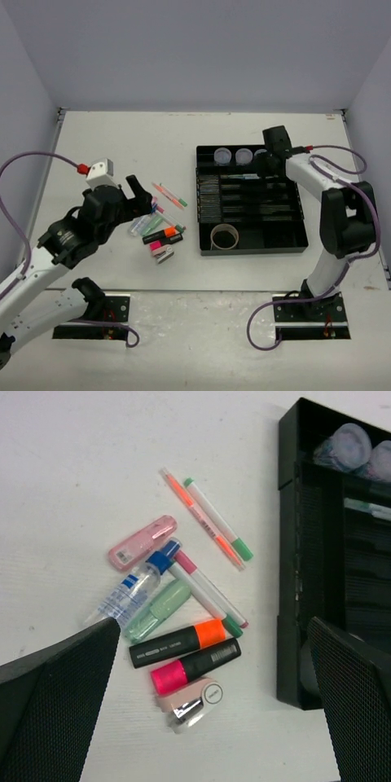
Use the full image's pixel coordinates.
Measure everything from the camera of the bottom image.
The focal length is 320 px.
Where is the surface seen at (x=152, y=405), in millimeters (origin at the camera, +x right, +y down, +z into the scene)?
(-51, -217, 386)

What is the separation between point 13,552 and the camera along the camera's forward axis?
1.052ft

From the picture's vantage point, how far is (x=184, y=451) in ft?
1.280

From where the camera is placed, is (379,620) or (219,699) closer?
(219,699)

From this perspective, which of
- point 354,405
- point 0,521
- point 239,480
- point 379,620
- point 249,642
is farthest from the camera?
point 354,405

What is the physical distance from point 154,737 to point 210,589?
0.559ft

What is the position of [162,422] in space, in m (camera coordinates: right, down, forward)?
(-0.039, -0.197, 0.386)

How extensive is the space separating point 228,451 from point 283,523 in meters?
0.117

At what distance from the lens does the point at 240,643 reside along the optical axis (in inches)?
14.96

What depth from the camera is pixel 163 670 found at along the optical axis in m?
0.337

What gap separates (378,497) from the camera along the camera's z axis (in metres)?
0.457

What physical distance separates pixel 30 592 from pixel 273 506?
0.999 feet

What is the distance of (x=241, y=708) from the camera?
37.0 centimetres

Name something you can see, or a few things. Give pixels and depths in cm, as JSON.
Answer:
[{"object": "black tray", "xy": [288, 554], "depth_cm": 38.3}]

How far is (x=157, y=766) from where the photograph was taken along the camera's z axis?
1.094ft

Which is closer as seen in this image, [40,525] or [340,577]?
[40,525]

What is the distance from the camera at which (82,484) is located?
0.348 metres

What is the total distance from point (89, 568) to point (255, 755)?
284mm
